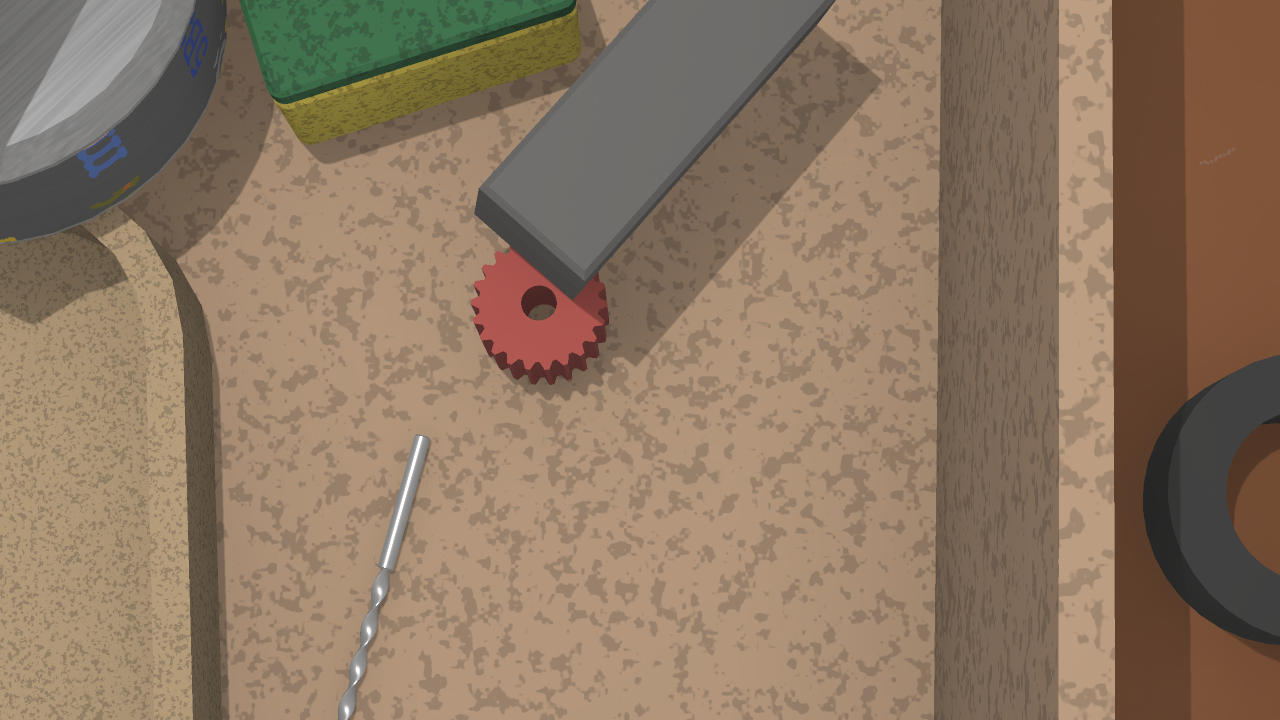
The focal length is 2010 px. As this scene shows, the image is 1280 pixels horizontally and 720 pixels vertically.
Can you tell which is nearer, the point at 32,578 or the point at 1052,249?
the point at 1052,249

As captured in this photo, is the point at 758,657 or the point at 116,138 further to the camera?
the point at 758,657

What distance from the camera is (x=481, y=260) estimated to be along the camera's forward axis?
1.286 feet

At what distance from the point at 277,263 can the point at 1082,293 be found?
0.584 feet

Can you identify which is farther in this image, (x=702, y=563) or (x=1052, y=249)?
(x=702, y=563)

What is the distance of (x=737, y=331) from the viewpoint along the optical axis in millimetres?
389

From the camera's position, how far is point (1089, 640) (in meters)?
0.263

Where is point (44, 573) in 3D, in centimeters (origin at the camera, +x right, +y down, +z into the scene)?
(-11.2, 4.0, 37.9)

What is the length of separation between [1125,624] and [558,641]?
10.8 centimetres

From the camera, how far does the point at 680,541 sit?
383mm

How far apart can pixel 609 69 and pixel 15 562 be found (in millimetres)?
147

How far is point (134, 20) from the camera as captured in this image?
0.341 metres

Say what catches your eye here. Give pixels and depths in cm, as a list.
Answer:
- gear (531, 337): 37.1 cm

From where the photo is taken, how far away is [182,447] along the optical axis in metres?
0.362

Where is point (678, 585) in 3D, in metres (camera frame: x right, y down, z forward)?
(0.007, 0.043, 0.381)

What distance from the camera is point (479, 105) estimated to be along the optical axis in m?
0.397

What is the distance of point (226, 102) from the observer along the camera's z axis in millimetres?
397

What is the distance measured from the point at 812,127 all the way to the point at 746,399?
56 mm
